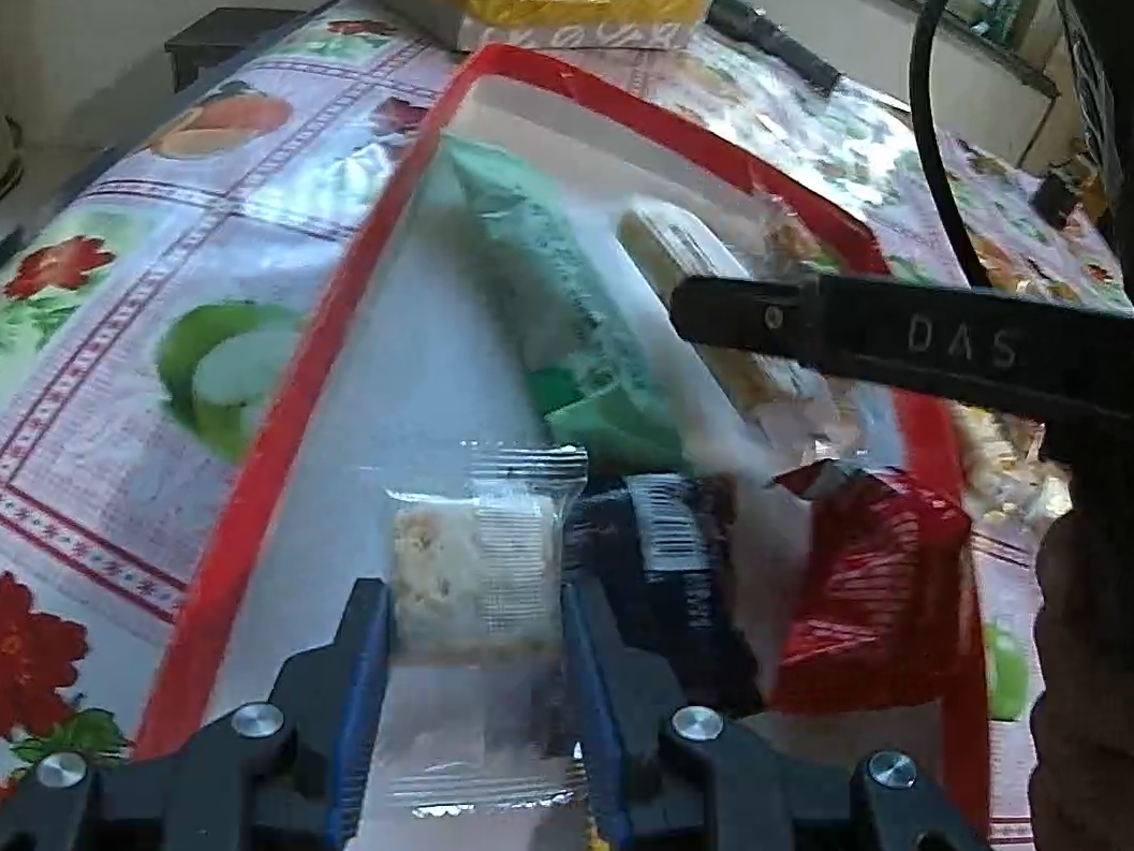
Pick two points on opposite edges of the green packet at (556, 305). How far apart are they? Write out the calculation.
Real size ≈ 2.9 cm
Edges: (507, 328), (602, 284)
Size in the image = sqrt((602 - 507)^2 + (328 - 284)^2) = 105 px
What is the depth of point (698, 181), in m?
0.252
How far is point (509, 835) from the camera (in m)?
0.115
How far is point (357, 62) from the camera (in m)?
0.282
